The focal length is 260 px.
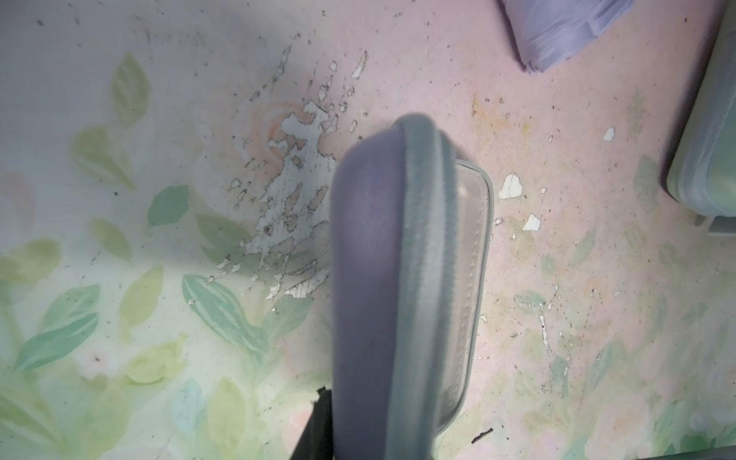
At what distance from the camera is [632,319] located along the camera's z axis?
25.6cm

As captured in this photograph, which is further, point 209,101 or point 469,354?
point 469,354

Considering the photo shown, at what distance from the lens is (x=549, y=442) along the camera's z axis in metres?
0.257

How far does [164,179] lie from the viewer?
0.446ft

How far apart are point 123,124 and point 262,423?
182mm

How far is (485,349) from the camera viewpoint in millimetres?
215

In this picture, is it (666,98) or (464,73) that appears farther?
(666,98)

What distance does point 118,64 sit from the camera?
123mm

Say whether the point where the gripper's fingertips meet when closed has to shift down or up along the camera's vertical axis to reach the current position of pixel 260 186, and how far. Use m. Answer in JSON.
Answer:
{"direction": "up", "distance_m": 0.082}

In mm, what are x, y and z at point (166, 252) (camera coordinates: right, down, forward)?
(-106, 3, 142)

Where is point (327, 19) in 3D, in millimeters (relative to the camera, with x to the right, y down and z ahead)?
(-18, -117, 142)

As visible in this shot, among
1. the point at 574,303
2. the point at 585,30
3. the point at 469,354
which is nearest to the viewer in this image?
the point at 585,30

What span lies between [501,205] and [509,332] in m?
0.102

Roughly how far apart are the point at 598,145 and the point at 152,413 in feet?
1.191

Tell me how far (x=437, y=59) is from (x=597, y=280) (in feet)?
0.749

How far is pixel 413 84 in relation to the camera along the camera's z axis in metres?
0.160

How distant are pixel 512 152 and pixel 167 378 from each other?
0.267 m

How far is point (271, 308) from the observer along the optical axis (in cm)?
16.2

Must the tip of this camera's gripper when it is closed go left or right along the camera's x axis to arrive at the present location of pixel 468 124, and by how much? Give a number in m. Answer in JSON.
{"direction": "right", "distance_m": 0.073}

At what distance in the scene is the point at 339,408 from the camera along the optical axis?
0.221 ft

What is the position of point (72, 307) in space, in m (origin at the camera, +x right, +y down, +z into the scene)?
(-0.152, 0.030, 0.136)

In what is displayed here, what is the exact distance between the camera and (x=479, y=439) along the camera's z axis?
23.1 centimetres

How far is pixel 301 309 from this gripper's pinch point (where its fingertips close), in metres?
0.082

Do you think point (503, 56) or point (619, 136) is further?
point (619, 136)

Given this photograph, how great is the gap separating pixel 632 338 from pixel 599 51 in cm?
25.3

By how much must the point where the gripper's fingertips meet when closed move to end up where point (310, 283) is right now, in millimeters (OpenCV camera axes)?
(-32, -28, 71)

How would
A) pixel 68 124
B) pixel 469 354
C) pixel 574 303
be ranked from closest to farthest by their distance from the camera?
pixel 68 124 < pixel 469 354 < pixel 574 303
